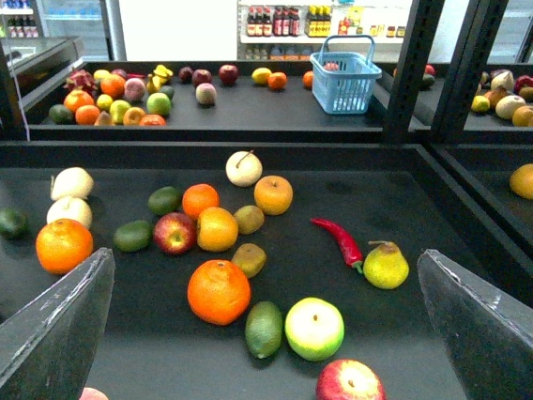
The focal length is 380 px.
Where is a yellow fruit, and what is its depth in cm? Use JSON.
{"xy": [216, 227], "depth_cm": 71.6}
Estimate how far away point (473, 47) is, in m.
0.912
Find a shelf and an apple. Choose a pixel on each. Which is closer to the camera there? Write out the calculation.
Shelf: pixel (458, 185), depth ≈ 83.2 cm
Apple: pixel (175, 232), depth ≈ 71.8 cm
Comparison: 71.8 < 83.2
Answer: apple
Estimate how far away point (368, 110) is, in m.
1.401
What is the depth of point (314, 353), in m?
0.524
